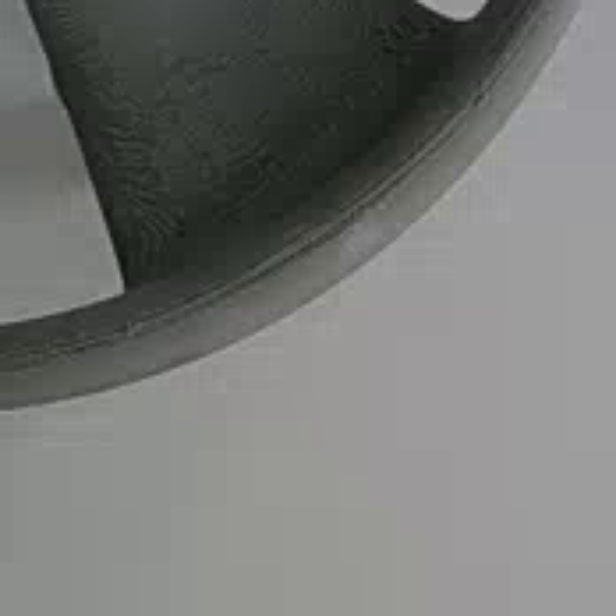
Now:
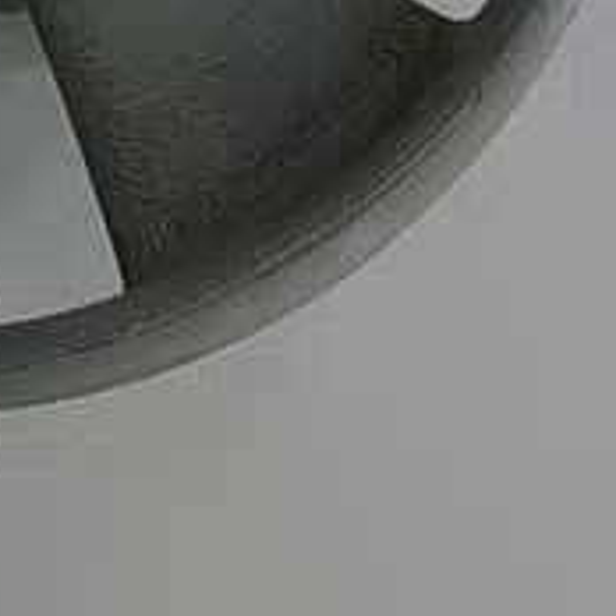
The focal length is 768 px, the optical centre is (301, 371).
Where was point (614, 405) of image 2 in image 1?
[602, 469]
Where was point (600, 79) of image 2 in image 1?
[587, 203]
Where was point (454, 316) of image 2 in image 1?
[469, 391]
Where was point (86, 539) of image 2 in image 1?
[150, 576]
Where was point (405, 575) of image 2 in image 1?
[425, 613]
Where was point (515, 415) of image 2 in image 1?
[519, 476]
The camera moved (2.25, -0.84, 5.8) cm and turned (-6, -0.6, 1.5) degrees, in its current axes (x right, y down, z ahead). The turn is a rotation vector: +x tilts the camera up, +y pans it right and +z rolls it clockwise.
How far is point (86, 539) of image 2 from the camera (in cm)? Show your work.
In image 1: (150, 576)
Lens distortion: small
Corrected for the turn = (150, 576) rotated by (6, 0.6, -1.5) degrees = (166, 495)
Shift in x = 166 − 86 = 80 px
Pixels from centre = 166 − 301 = -135 px
Depth = (focal length × move right − pixels from centre × move ahead) ÷ shift = (768 × 2.25 − (-135) × 5.8) ÷ 80 = (1728 − (-783)) ÷ 80 = 2511 ÷ 80 = 31.4 cm
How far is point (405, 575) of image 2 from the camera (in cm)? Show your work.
In image 1: (425, 613)
Lens distortion: small
Corrected for the turn = (425, 613) rotated by (6, 0.6, -1.5) degrees = (435, 524)
Shift in y = 524 − 575 = -51 px
Pixels from centre = 524 − 371 = 153 px
Depth = (focal length × move down − pixels from centre × move ahead) ÷ shift = (768 × (-0.84) − 153 × 5.8) ÷ (-51) = (-645.12 − 887.4) ÷ (-51) = -1532.52 ÷ (-51) = 30.0 cm
